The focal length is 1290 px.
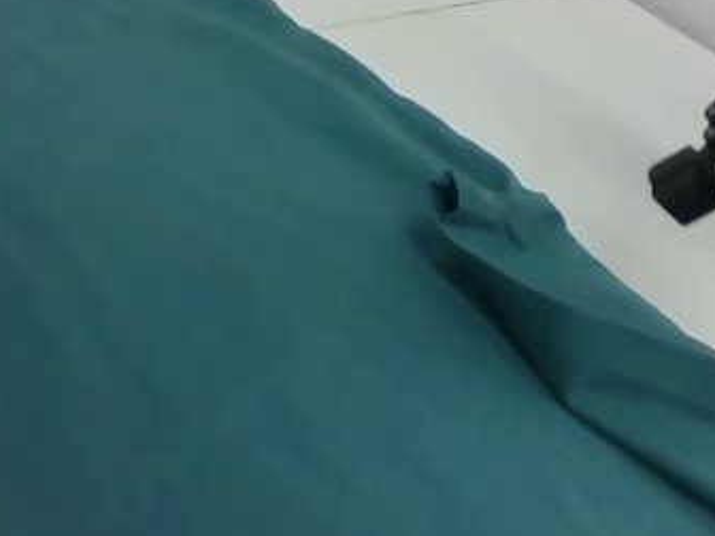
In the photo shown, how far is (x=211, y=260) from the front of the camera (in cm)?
42.9

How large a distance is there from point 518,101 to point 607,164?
56 mm

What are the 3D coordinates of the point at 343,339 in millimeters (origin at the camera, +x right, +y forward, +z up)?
(-5, 423, -23)

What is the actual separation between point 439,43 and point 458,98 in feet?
0.202

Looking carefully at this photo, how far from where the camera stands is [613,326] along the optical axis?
0.467 metres

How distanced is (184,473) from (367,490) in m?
0.055

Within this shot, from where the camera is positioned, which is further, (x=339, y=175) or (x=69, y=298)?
(x=339, y=175)

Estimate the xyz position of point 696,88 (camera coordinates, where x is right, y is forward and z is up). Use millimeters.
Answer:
(199, 775, 106)

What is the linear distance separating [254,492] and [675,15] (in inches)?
24.28

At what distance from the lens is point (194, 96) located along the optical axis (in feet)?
1.698

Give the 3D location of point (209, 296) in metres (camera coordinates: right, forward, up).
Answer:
(-0.047, 0.412, -0.009)

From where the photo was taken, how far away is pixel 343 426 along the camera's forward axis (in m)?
0.386

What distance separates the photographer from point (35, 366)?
35.5cm

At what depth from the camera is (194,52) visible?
0.549 m

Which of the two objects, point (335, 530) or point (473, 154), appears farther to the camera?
point (473, 154)

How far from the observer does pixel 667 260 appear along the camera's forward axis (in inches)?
22.49

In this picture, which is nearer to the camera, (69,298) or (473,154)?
(69,298)

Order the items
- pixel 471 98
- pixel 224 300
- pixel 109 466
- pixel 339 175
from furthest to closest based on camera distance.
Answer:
pixel 471 98, pixel 339 175, pixel 224 300, pixel 109 466

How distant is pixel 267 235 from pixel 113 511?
0.504 feet

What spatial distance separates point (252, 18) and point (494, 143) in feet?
0.416

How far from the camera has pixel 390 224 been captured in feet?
1.624

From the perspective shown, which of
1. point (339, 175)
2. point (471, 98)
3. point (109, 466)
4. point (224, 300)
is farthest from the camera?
point (471, 98)

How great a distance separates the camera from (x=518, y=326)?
464 millimetres
